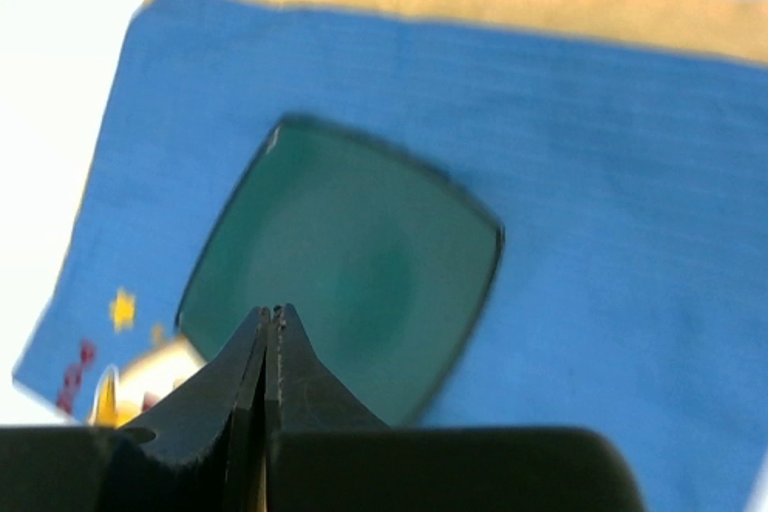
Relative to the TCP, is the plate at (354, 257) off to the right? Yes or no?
Yes.
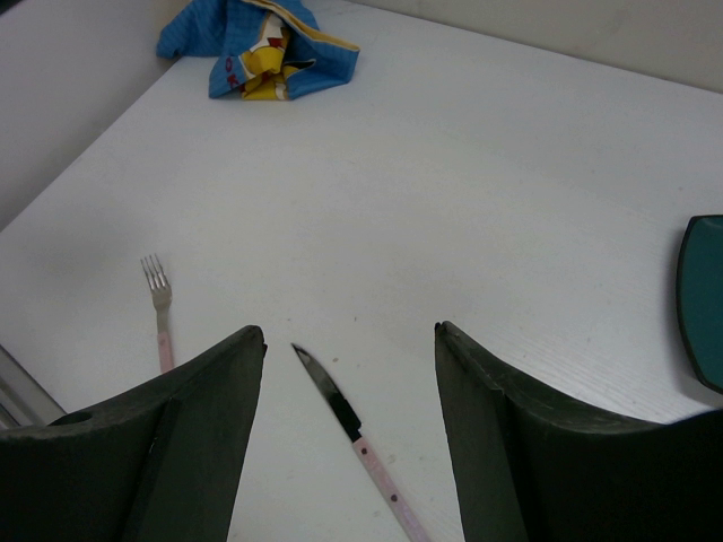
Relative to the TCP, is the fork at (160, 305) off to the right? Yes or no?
No.
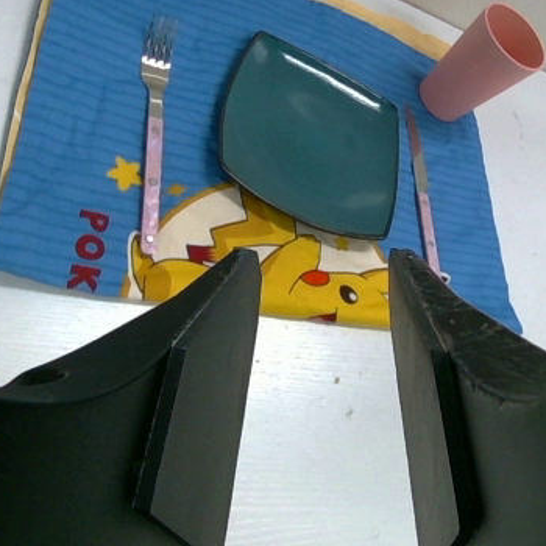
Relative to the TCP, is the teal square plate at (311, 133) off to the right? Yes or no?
No.
